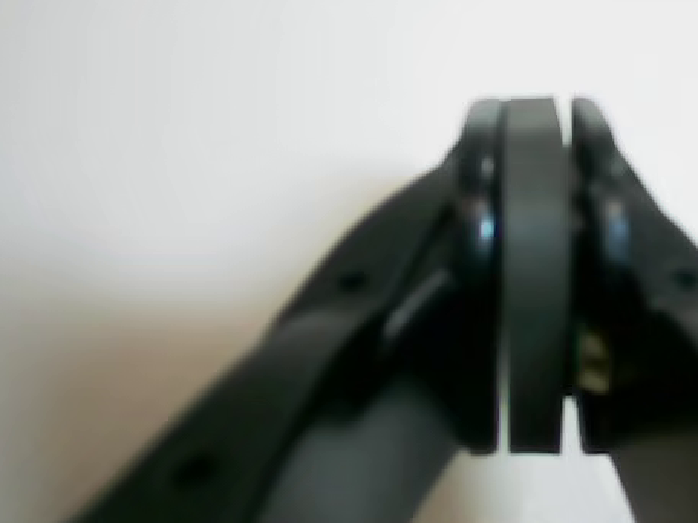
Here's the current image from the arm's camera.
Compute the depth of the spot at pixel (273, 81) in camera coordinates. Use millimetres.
Roughly 183 mm.

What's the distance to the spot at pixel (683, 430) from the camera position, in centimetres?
Roughly 7.5 cm.

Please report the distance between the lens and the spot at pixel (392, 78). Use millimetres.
Roughly 169 mm.

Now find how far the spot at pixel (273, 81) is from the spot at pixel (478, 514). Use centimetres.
Roughly 9.8 cm.

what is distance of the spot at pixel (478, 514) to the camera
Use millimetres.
Roughly 147 mm.

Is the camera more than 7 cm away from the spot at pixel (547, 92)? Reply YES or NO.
YES.

